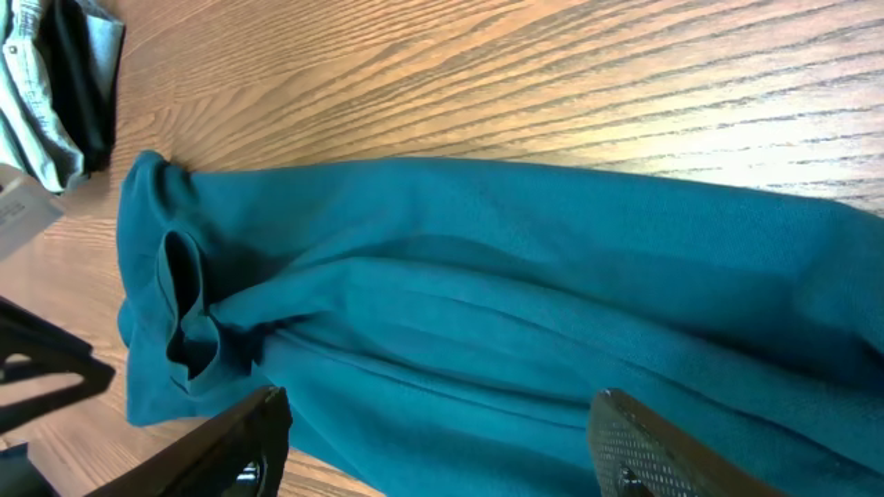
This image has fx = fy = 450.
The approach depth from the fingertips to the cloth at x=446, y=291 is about 14.4 cm.
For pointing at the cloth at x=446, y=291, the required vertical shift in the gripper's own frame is down.
